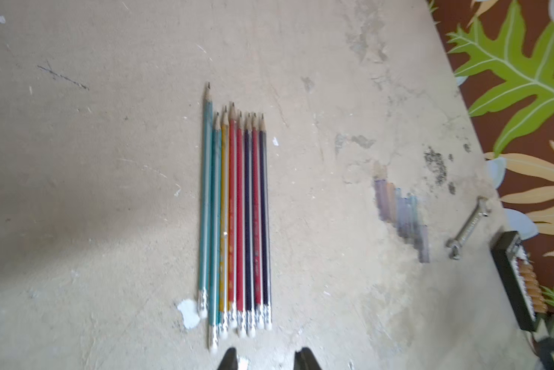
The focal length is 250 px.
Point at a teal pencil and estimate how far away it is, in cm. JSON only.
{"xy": [205, 227], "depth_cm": 20.8}
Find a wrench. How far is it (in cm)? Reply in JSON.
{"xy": [481, 211], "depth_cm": 41.7}
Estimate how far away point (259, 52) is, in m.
0.263
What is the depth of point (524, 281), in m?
0.415
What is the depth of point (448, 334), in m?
0.338
